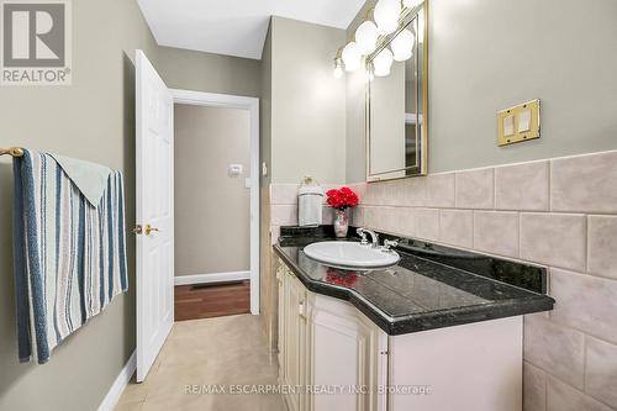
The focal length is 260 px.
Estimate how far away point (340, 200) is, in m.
1.737
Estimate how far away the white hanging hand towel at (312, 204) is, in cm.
179.0
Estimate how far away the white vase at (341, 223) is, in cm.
178.5
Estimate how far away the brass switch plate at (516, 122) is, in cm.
77.3
